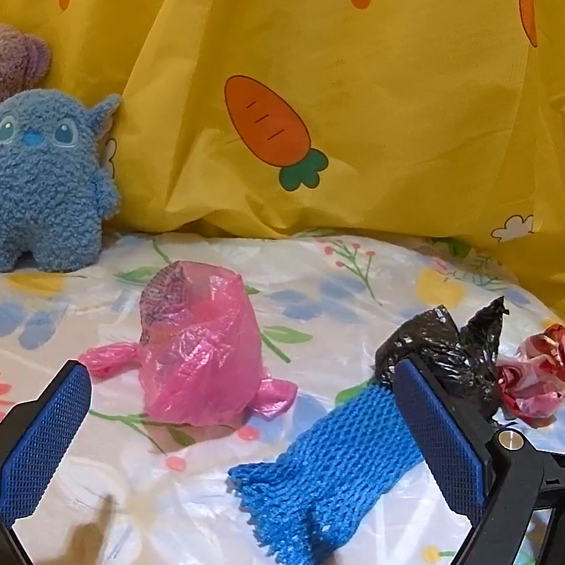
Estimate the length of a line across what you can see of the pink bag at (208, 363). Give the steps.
Physical span ≈ 10.5 cm
Edges: (140, 301), (260, 410)
Span in the image = √((260 - 140)² + (410 - 301)²) = 162 px
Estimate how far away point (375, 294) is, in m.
0.389
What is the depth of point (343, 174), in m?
0.444
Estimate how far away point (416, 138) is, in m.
0.377
